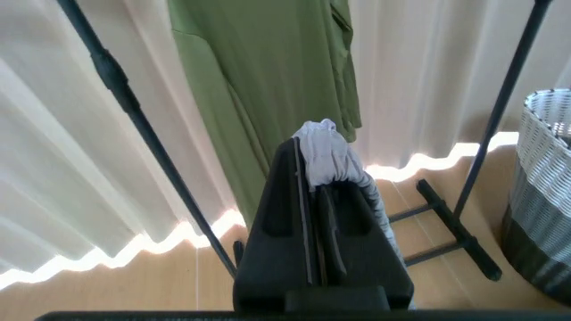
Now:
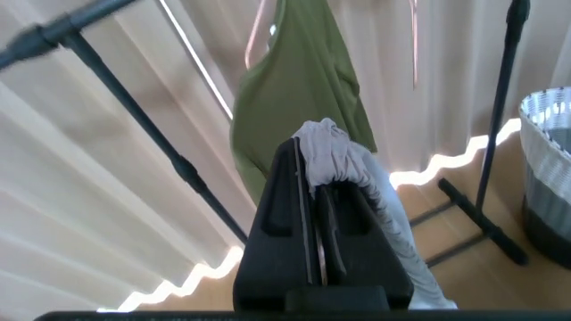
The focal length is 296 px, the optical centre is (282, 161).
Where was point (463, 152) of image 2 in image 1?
[446, 156]
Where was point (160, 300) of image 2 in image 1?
[86, 269]
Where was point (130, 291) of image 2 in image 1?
[53, 254]
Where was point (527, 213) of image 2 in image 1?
[508, 226]
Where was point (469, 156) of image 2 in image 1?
[452, 161]
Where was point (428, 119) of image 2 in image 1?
[419, 110]
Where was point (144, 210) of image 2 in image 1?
[76, 154]
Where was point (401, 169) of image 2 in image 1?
[379, 163]
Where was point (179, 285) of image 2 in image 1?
[112, 256]
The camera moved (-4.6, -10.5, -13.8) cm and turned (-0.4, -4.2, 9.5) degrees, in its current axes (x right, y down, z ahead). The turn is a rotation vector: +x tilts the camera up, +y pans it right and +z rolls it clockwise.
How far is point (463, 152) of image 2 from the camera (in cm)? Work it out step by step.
Same point in image 1: (446, 156)
Lens distortion: small
With the camera's turn undone = (446, 156) rotated by (0.4, 4.2, -9.5) degrees = (472, 124)
Parallax in y = 124 - 152 = -28 px
Pixels from centre = 124 - 161 = -37 px
Depth = (focal length * move down - pixels from centre * move ahead) / parallax = (296 * (-10.5) - (-37) * (-13.8)) / (-28) = (-3108 - 510.6) / (-28) = -3618.6 / (-28) = 129.2 cm
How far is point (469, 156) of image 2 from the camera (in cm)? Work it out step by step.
Same point in image 1: (452, 161)
Lens distortion: small
With the camera's turn undone = (452, 161) rotated by (0.4, 4.2, -9.5) degrees = (479, 128)
Parallax in y = 128 - 156 = -28 px
Pixels from centre = 128 - 161 = -33 px
Depth = (focal length * move down - pixels from centre * move ahead) / parallax = (296 * (-10.5) - (-33) * (-13.8)) / (-28) = (-3108 - 455.4) / (-28) = -3563.4 / (-28) = 127.3 cm
